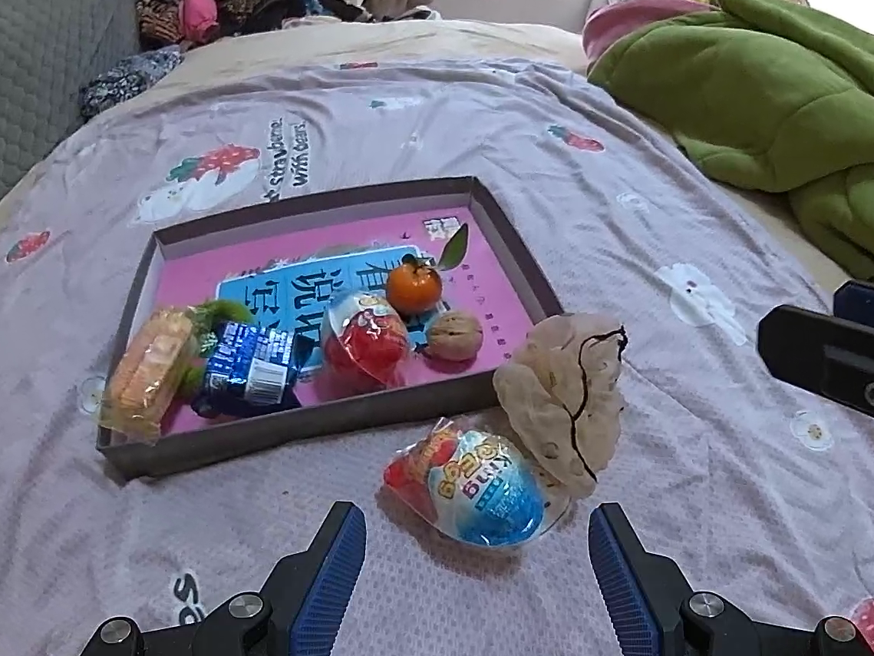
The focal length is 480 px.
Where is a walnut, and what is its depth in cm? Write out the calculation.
Position in the image: (456, 337)
Opposite edges: (426, 333), (483, 338)
Apparent size = sqrt((483 - 426)^2 + (338 - 333)^2) = 57 px
Actual size: about 3.5 cm
Distance from the camera = focal length * actual size / apparent size = 480 * 3.5 / 57 = 29.5 cm
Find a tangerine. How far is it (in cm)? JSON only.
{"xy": [414, 287], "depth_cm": 30.8}
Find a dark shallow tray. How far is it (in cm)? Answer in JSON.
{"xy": [328, 428], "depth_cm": 25.4}
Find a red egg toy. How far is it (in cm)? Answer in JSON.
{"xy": [367, 336], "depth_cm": 24.7}
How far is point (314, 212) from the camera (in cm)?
37.7
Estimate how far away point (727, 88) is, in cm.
51.0
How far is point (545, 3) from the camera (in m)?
2.061
